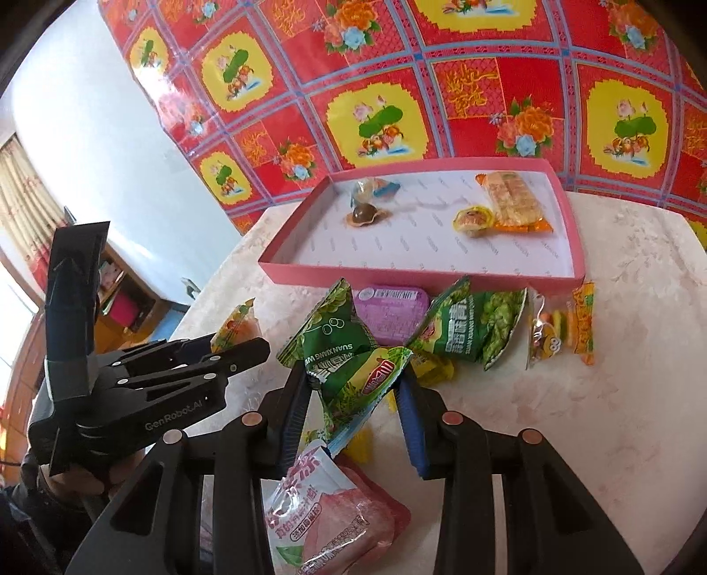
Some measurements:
Q1. Taking 0.5 m as the threshold, is the point at (x=190, y=279) beyond it from the camera? Return a boolean.
A1. True

Q2. What's the distance to the point at (x=322, y=73) from the camera position? I need it in m.
A2. 0.225 m.

Q3. What's the z-distance of the point at (x=294, y=171) from the camera? I need it in m.
A3. 0.361 m.

